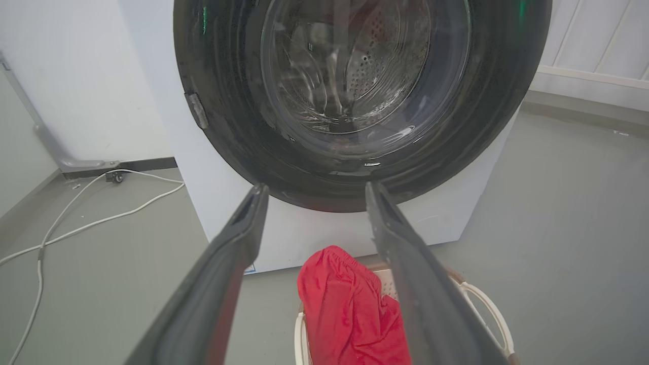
Next: depth of the point at <550, 55> minus depth of the point at <179, 44>. Report lengths in cm. Answer: 110
Give me the depth of the point at <155, 190>. Report lengths in cm. Answer: 97
Does the camera see the point at <542, 251> from a shorter distance than the point at <444, 66>? Answer: No
What is the distance between the camera and the point at <125, 158>, in cm? Answer: 106
Guess how far the point at <373, 280> is from the lens. Report lengths in cm. Answer: 46
Give me the direct distance from the point at <179, 44> to the point at <125, 158>. Report lengths in cm. Answer: 104
